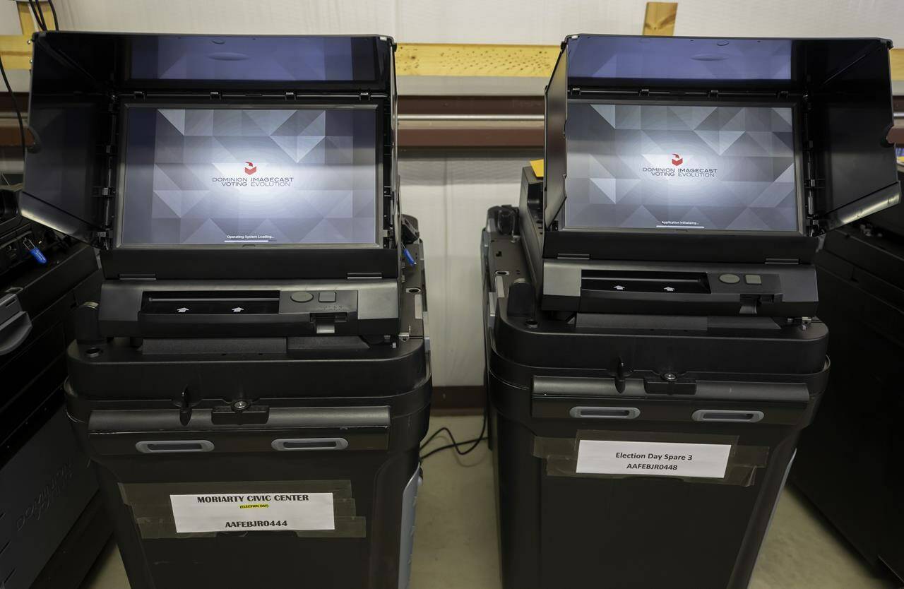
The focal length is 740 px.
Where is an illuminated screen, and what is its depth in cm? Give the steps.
Pixel: (249, 175)
Endpoints: (123, 179), (376, 174)
Apparent size = √((376 − 123)² + (179 − 174)²) = 253 px
Physical size ≈ 40.9 cm
Distance from the camera = focal length × physical size / apparent size = 740 × 40.9 / 253 = 119.6 cm
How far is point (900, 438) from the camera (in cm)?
145.0
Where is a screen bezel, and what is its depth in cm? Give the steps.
Pixel: (245, 106)
Endpoints: (116, 175), (383, 170)
Apparent size = √((383 − 116)² + (175 − 170)²) = 267 px
Physical size ≈ 43.0 cm
Distance from the camera = focal length × physical size / apparent size = 740 × 43.0 / 267 = 119.2 cm
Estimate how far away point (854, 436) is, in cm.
157.6
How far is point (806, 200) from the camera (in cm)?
123.8
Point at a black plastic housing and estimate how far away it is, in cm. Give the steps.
Pixel: (135, 78)
Endpoints: (32, 126), (395, 159)
Apparent size = √((395 − 32)² + (159 − 126)²) = 364 px
Physical size ≈ 57.3 cm
Distance from the camera = focal length × physical size / apparent size = 740 × 57.3 / 364 = 116.5 cm
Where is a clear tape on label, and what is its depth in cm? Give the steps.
Pixel: (164, 521)
Endpoints: (123, 501), (365, 518)
Apparent size = √((365 − 123)² + (518 − 501)²) = 243 px
Physical size ≈ 39.4 cm
Distance from the camera = focal length × physical size / apparent size = 740 × 39.4 / 243 = 120.0 cm
